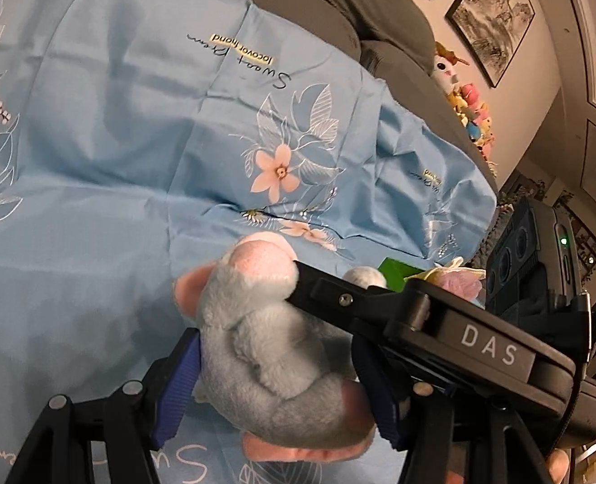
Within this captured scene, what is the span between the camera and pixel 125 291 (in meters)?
0.224

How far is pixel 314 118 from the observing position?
1.407 feet

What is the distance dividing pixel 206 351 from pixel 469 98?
4.798 feet

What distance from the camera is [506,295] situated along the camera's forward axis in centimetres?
11.9

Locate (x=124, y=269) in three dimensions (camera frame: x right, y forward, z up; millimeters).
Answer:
(-178, 244, -25)

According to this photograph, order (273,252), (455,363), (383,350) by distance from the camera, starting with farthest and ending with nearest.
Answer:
(273,252) > (383,350) > (455,363)

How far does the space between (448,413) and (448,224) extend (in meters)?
0.854

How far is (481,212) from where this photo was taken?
728mm

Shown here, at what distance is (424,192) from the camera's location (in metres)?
0.631

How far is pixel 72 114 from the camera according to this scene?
0.816 ft

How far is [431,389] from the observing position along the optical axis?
0.234ft

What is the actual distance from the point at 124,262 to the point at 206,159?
0.188m

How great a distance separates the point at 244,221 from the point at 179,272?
0.179 m

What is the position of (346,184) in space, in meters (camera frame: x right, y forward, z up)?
(0.099, 0.552, 0.117)

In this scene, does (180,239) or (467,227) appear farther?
(467,227)

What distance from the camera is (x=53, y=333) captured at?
0.489ft

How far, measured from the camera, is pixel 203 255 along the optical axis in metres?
0.320

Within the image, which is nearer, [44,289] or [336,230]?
[44,289]

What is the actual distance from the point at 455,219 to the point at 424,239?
151 millimetres

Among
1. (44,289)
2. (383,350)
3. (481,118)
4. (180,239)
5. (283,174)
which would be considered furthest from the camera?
(481,118)

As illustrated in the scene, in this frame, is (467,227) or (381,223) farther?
(467,227)

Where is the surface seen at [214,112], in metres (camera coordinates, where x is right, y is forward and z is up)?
(-0.111, 0.341, 0.181)

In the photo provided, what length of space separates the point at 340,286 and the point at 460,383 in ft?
0.190
